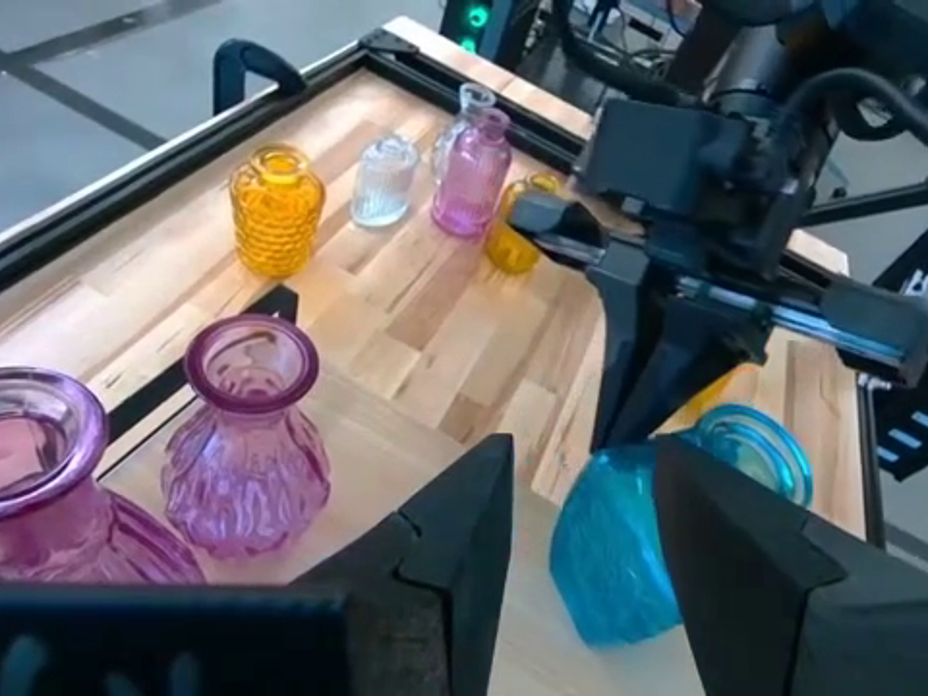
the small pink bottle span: 0.131 m
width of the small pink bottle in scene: 0.057 m
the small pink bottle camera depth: 0.611 m
